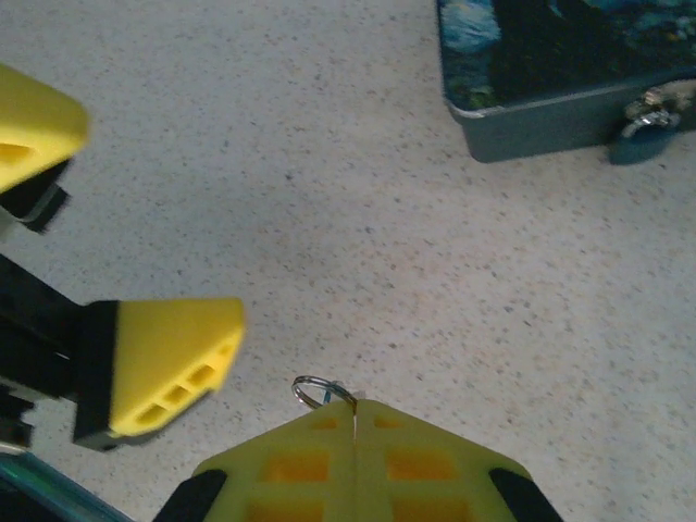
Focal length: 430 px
**Distance of the spot at pixel (287, 232) from the lens?**
29.7 cm

**How much distance separates the camera from the padlock near (642, 126)?**
19.2 cm

**distance camera the spot at pixel (141, 198)**
35.1 cm

**Does the spot at pixel (314, 437) sit beyond the 4 cm mark from the camera? Yes or no?**
yes

**If I'm looking through this camera, how far away is the spot at pixel (674, 455)?**
20.4 cm

**So which is further, the spot at pixel (38, 486) or the spot at pixel (339, 176)?**
the spot at pixel (38, 486)

**Compute the depth of the spot at pixel (302, 154) in camera coordinates.**
29.8 cm

